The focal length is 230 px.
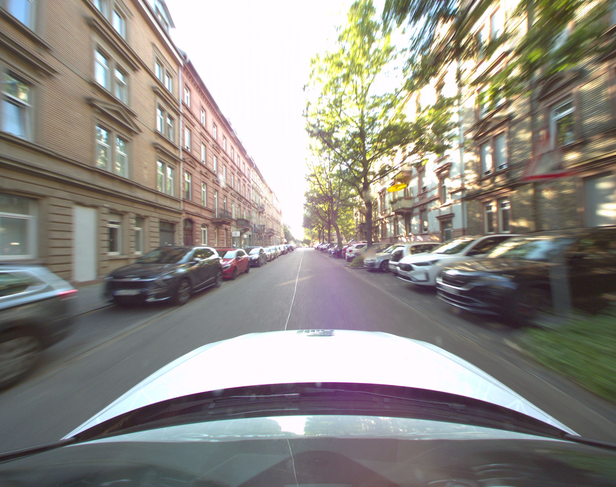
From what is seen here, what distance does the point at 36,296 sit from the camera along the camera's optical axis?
3.03 meters

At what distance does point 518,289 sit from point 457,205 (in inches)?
585

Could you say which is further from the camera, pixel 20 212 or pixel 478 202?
pixel 478 202

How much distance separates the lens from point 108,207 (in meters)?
10.3

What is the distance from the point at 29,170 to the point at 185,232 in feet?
34.8

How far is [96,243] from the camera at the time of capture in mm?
9788

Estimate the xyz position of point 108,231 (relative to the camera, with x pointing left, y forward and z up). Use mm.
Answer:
(9064, 10243, 488)

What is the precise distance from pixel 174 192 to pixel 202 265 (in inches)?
431

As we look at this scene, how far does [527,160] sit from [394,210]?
2284cm

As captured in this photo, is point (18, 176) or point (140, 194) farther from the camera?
point (140, 194)

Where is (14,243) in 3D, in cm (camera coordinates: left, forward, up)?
(969, 750, -4)

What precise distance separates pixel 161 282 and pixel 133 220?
8.26m

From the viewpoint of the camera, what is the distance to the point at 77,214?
29.5 ft

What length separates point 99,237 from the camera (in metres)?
9.86

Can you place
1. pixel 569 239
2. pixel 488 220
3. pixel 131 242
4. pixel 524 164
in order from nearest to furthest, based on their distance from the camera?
1. pixel 524 164
2. pixel 569 239
3. pixel 131 242
4. pixel 488 220

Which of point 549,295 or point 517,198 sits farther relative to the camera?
point 517,198

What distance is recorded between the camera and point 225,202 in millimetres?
26482

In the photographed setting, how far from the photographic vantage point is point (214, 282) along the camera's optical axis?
28.9 feet

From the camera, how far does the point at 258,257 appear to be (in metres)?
17.0

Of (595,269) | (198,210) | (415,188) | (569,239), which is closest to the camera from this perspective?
(595,269)

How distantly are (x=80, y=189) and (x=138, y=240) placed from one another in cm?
434

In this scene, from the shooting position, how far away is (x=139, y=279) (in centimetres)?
570

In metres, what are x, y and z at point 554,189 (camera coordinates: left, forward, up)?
(-10.70, 10.19, 2.28)
